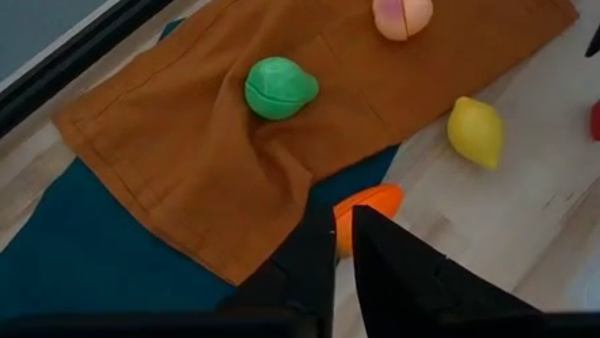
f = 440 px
> Relative to where the hand is now, is the lemon at pixel (474, 126) left or right?
right
> In this picture, how far from the camera is the green fruit at pixel (281, 87)? In cm, please. A rough figure will do.
34
> How much space is there between your fingertips and the orange cloth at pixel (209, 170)? In cm, please. A rough figure will do.
24
> You're trying to reach the green fruit at pixel (281, 87). Move left or right?
left
